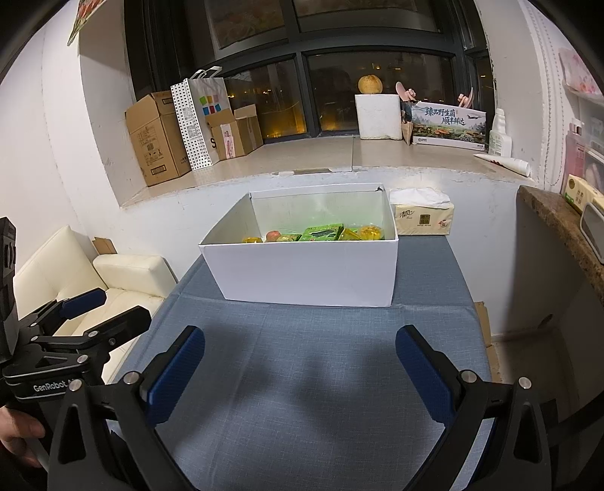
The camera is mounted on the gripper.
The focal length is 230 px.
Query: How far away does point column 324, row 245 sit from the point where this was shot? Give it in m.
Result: 0.280 m.
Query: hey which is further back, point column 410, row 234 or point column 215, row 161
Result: Point column 215, row 161.
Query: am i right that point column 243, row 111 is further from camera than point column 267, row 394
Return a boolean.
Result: True
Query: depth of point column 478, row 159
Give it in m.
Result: 0.494 m.
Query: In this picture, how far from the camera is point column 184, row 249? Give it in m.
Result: 0.789 m.
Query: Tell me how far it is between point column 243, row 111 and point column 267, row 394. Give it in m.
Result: 1.105 m.
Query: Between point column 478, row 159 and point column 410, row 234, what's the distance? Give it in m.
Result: 0.399 m.
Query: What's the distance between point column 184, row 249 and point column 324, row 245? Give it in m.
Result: 0.680 m.
